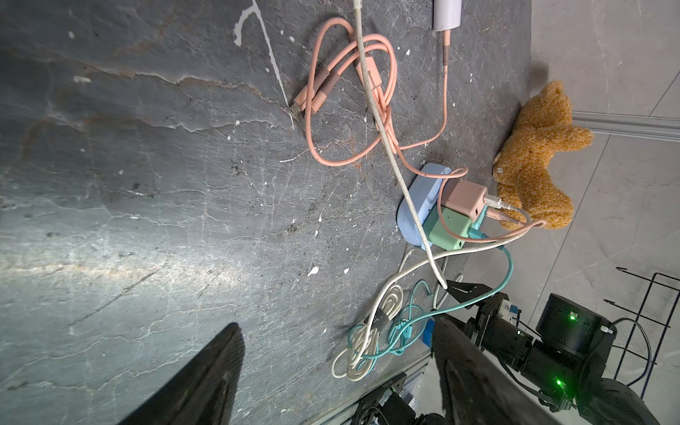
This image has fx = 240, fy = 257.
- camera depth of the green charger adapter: 28.0 cm
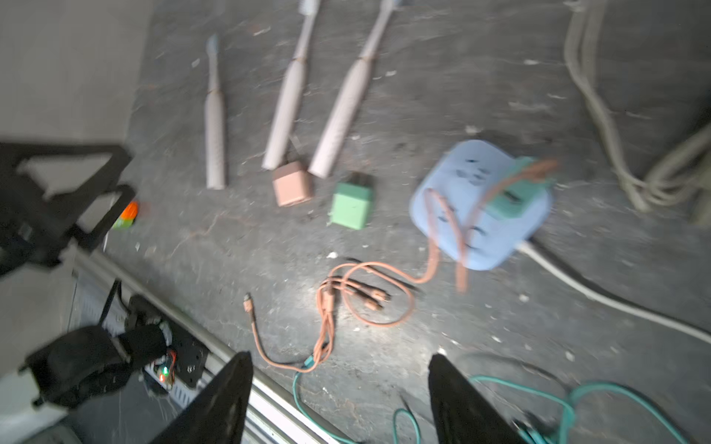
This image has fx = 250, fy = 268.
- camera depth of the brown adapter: 30.8 cm
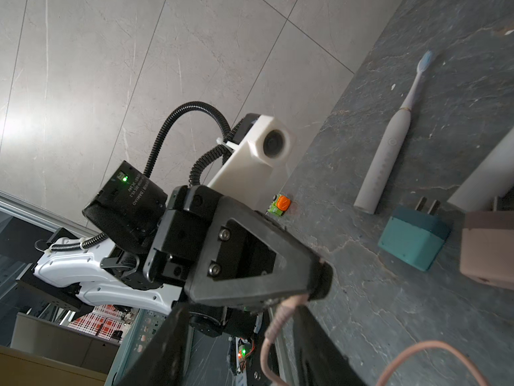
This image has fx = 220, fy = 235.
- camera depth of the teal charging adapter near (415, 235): 20.1 cm
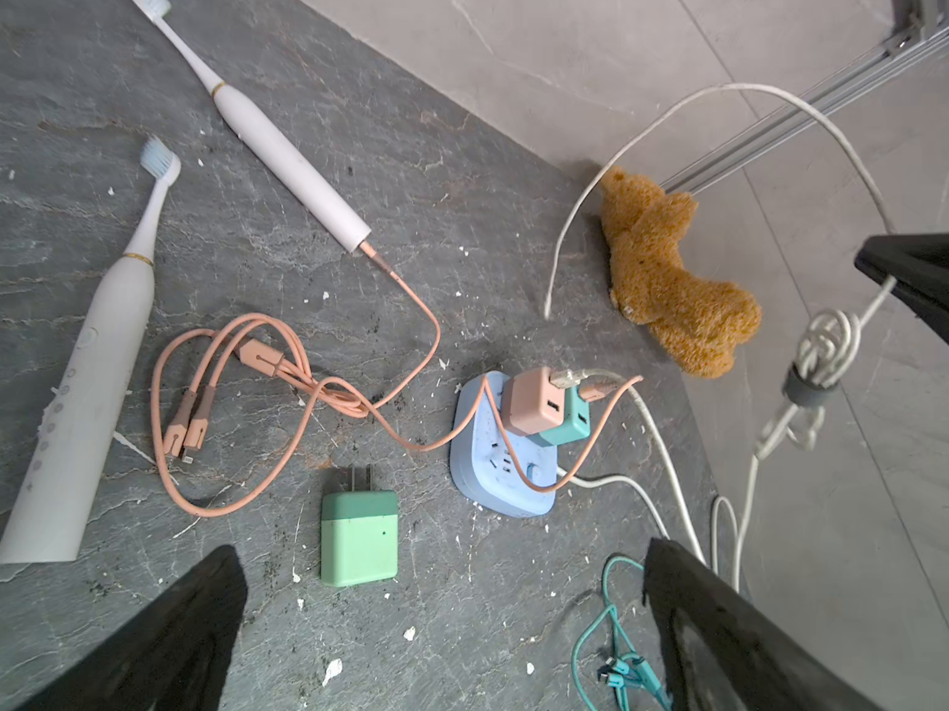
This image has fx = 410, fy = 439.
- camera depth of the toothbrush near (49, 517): 16.4 cm
